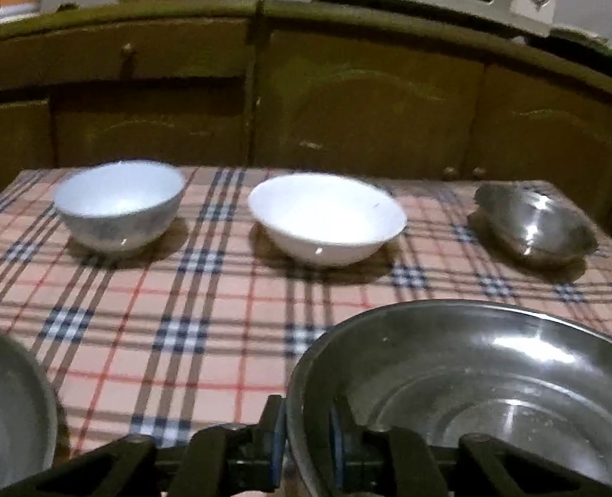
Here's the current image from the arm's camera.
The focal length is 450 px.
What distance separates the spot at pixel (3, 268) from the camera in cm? approximately 37.6 centimetres
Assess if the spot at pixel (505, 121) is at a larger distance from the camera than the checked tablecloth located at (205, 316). yep
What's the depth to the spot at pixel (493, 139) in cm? approximately 74.9 centimetres
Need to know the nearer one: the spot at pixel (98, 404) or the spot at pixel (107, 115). the spot at pixel (98, 404)
